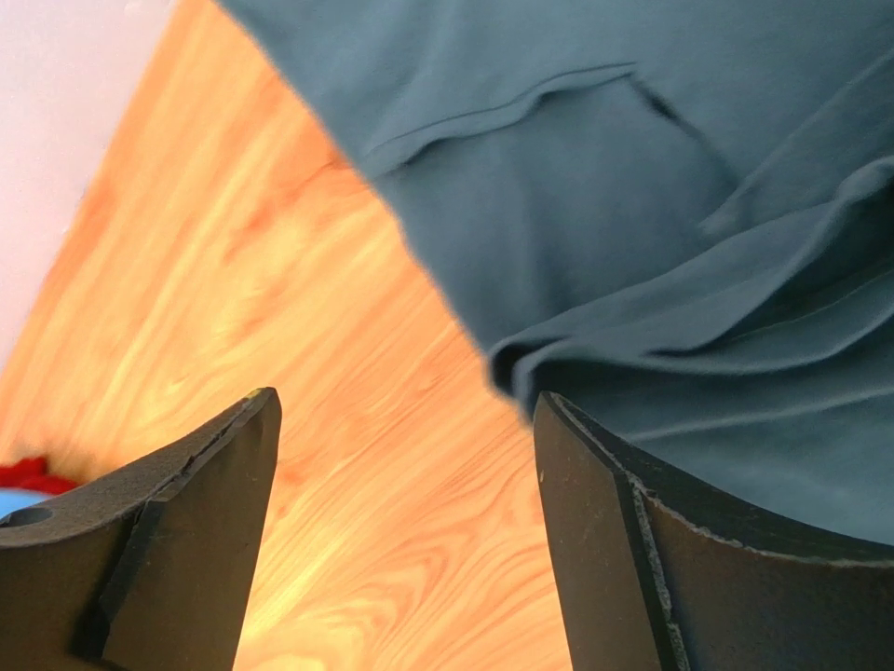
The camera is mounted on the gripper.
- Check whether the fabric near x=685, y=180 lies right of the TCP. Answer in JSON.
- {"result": true}
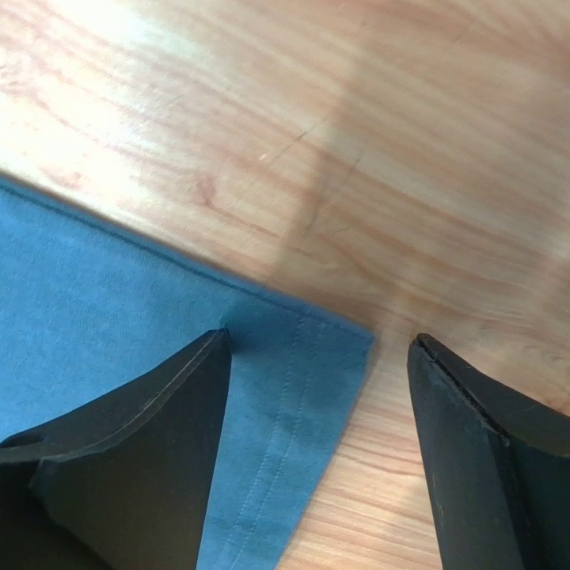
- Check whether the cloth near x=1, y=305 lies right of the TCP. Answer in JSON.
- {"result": false}
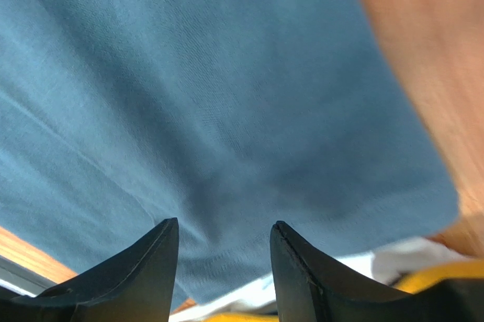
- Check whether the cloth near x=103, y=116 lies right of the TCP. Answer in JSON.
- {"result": false}
